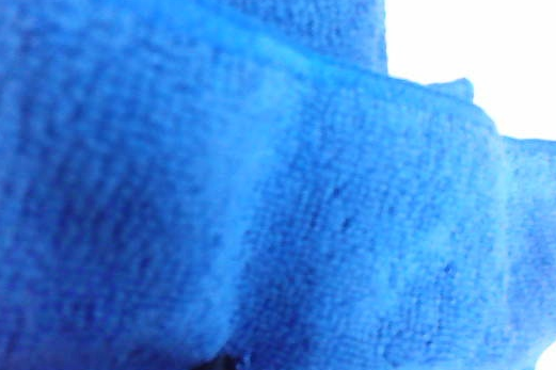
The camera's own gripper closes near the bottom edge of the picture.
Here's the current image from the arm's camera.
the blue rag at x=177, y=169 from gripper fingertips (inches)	1.7
